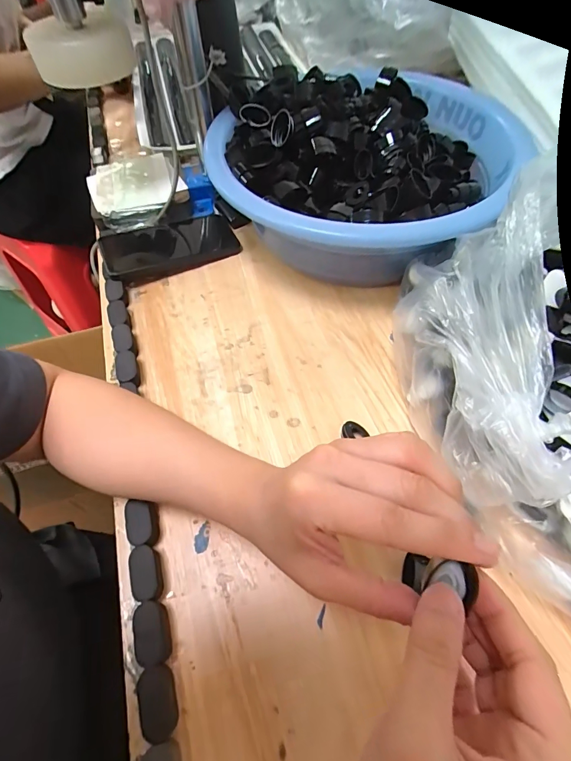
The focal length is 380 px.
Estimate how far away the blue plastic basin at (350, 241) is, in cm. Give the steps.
Edges: (227, 202), (532, 139)
Actual size ≈ 37.8 cm
Size in the image = sqrt((532 - 227)^2 + (202 - 139)^2) = 311 px
Distance = focal length * actual size / size in the image = 380 * 37.8 / 311 = 46.2 cm
